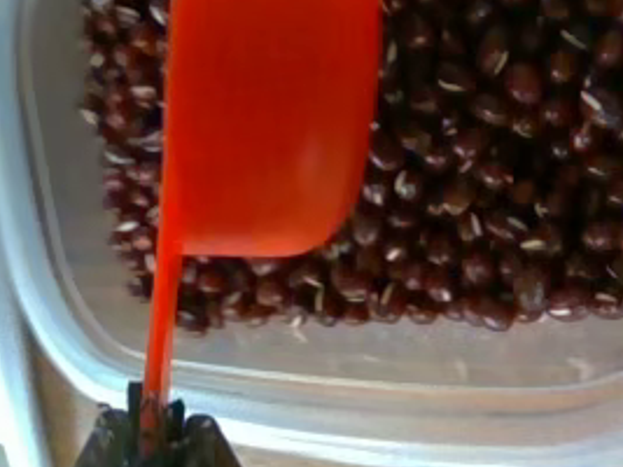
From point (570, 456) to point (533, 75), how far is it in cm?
5.9

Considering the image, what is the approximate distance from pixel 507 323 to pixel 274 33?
66 millimetres

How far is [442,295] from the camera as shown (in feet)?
0.46

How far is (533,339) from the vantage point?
13.5cm

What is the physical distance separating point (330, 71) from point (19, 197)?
105 mm

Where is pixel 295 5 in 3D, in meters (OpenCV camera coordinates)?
(-0.002, -0.031, 0.101)

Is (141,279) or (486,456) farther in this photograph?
(141,279)

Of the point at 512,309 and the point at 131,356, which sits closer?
the point at 512,309

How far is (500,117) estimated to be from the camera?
5.19 inches

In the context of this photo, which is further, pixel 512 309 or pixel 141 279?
pixel 141 279

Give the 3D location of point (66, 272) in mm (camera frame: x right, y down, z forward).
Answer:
(-59, 10, 178)

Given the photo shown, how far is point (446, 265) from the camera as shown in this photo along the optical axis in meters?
0.14

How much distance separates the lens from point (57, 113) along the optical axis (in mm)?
182

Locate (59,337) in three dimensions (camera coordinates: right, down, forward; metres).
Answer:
(-0.059, 0.024, 0.172)

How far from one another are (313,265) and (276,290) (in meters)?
0.01

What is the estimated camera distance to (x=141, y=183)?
0.18 metres

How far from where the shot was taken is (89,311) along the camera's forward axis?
0.17 m

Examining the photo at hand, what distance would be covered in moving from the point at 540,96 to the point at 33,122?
11.6cm

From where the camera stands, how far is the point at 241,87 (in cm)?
10.0

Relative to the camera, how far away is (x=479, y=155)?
0.445 feet

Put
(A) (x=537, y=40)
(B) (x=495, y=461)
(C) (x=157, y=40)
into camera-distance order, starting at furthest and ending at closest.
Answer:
(C) (x=157, y=40), (A) (x=537, y=40), (B) (x=495, y=461)

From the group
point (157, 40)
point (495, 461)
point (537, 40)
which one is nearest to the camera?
point (495, 461)
